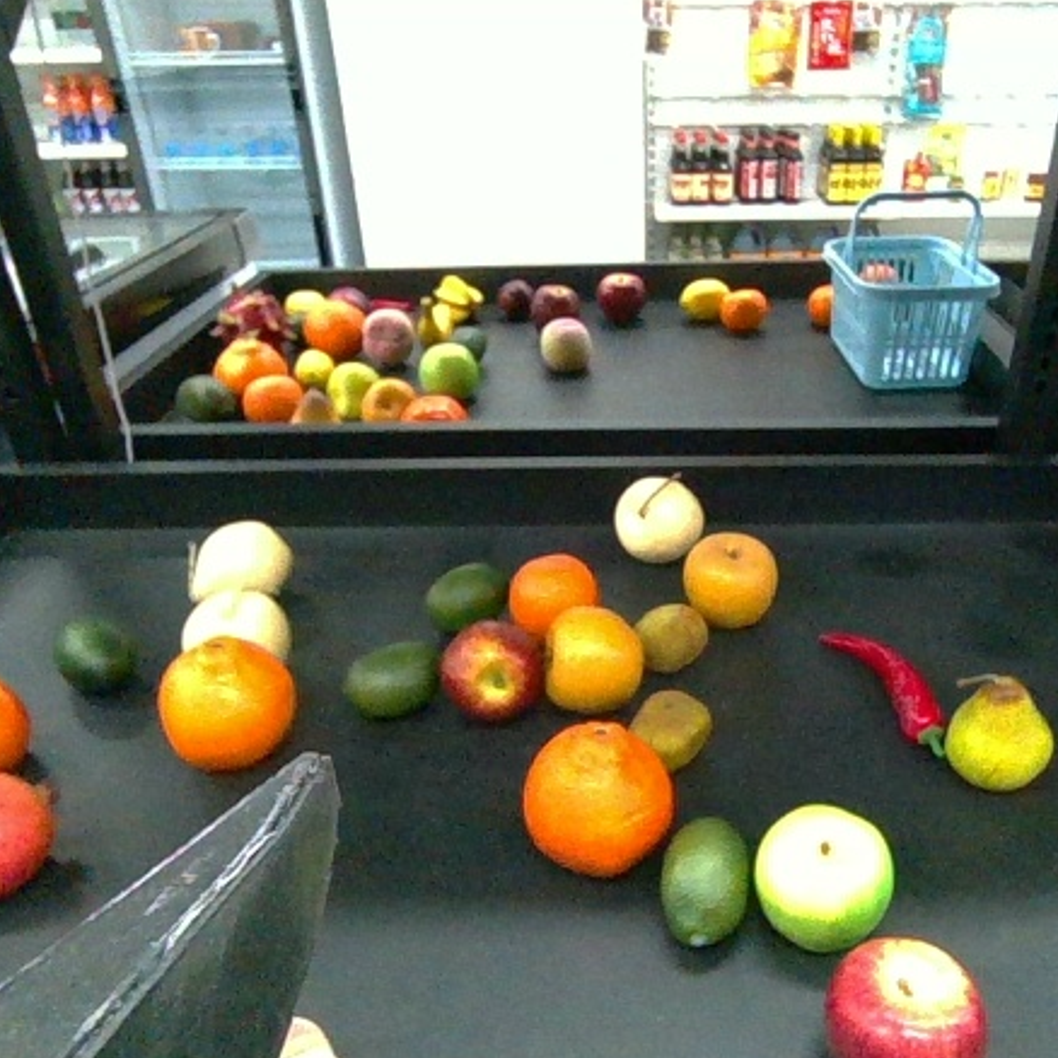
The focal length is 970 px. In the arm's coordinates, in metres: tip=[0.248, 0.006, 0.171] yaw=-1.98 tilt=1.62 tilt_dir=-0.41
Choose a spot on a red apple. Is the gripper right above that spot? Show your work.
Red apple: at (907, 1027)
Going straight down, the gripper lands: below the picture
Error right in the picture ≈ 0.112 m
Error up in the picture ≈ 0.238 m
Picture right, in the arm's axes = (cos(yaw), sin(yaw)) = (cos(-1.98), sin(-1.98)) = (-0.398, -0.917)
Picture up, in the arm's axes = (-sin(yaw), cos(yaw)) = (0.917, -0.398)
Move = error right × picture right + error up × picture up = 0.112 × (-0.398, -0.917) + 0.238 × (0.917, -0.398) = (0.174, -0.197) m
New position = tip + move = (0.248, 0.006) + (0.174, -0.197) = (0.422, -0.191) m
Distance to move = √(0.174² + (-0.197)²) = 0.263 m
Lined up (within 0.02 m)? 0.263 ≥ 0.02, so no
